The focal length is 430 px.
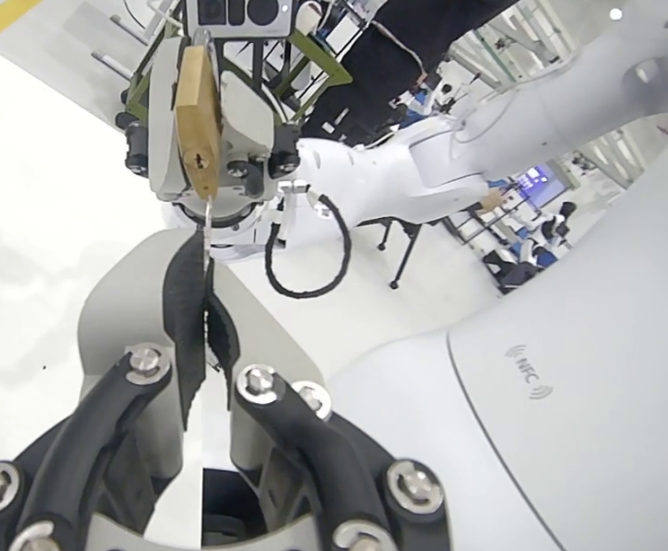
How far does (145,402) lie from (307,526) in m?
0.04

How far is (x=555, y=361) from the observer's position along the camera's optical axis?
0.991 feet

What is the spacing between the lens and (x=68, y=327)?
33.3 centimetres

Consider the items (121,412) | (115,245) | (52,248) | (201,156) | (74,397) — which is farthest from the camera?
(115,245)

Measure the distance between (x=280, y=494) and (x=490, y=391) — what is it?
257mm

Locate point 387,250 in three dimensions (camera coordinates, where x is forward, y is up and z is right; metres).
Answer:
(3.856, 0.210, 0.436)

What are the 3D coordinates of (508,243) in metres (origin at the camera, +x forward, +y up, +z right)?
(5.568, 0.372, 1.980)

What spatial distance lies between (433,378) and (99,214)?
383 millimetres

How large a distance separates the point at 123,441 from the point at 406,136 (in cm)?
42.7

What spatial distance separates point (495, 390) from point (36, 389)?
1.066ft

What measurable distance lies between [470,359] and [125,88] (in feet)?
7.84

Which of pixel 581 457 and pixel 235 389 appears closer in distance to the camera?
pixel 235 389

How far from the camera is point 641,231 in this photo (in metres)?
0.31

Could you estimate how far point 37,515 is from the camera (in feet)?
0.18

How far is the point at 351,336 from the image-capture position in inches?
97.79

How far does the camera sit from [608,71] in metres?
0.39

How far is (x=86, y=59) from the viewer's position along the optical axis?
1969 millimetres

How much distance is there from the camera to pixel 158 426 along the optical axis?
0.08 m

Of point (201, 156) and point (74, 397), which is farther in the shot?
point (74, 397)

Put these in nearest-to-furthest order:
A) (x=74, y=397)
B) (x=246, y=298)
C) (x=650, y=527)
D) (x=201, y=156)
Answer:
(x=246, y=298), (x=201, y=156), (x=650, y=527), (x=74, y=397)

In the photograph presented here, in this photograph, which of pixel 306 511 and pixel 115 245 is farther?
pixel 115 245

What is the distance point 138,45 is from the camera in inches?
102.01

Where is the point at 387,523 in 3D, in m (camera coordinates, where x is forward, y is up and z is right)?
(0.074, -0.040, 0.009)
